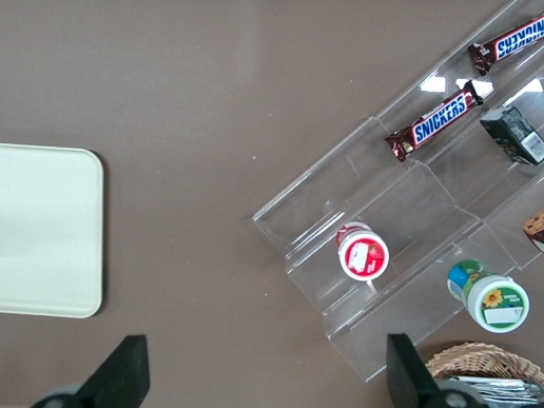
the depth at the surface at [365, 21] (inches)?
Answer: Depth: 22.3 in.
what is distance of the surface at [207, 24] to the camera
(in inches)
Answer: Maybe 23.1 in.
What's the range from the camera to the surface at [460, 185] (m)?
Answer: 0.581 m or so.
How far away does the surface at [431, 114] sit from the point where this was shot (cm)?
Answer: Depth: 49.8 cm.
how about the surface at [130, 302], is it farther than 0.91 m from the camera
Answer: No
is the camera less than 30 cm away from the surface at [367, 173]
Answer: No
